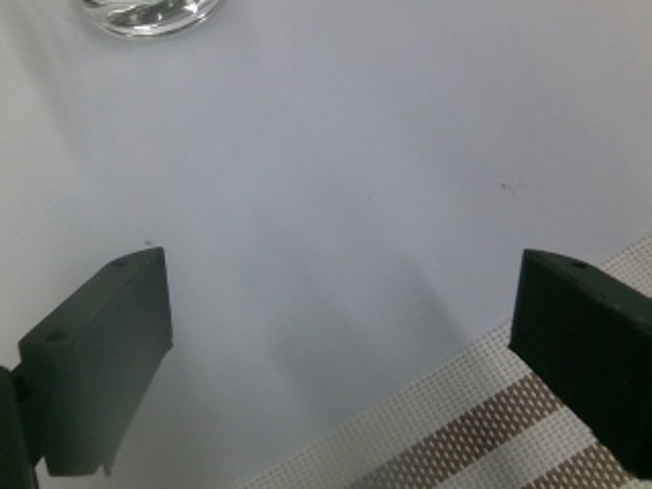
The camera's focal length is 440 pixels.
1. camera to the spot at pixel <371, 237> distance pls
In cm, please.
14.1 cm
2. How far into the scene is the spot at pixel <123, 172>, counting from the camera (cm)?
14.7 cm
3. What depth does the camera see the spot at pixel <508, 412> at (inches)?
5.0 in
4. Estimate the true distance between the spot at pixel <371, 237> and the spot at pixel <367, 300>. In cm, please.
2.0 cm
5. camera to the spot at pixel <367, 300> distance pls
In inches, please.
5.3 in
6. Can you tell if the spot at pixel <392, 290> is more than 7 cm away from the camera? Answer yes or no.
yes
